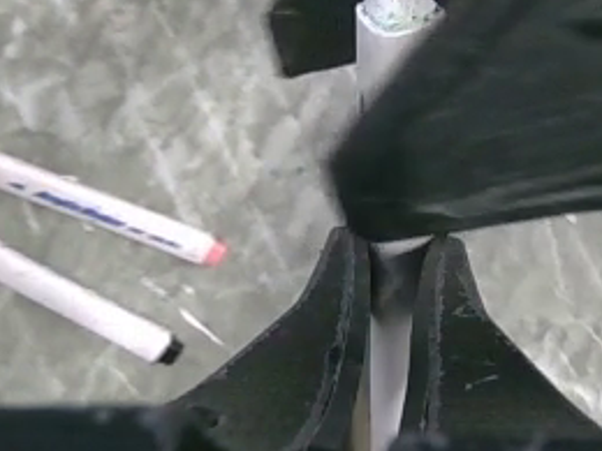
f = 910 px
Along the camera's viewing axis, pixel <399, 257> is 13.5 centimeters out.
In this photo, of pixel <209, 311> and pixel <538, 352>, the more distant one is pixel <538, 352>.
Pixel <283, 3> lies at a distance from pixel <538, 132> of about 7.3 centimeters.
The distance from the camera to pixel <269, 126> is 40.2 centimeters.
Given pixel <283, 3> and pixel <114, 299>, the farther one from the lens is pixel <114, 299>.
distance from pixel <269, 126> to pixel <399, 257> is roughly 27.3 centimeters
In camera coordinates, pixel <538, 132> has a depth of 10.2 centimeters.
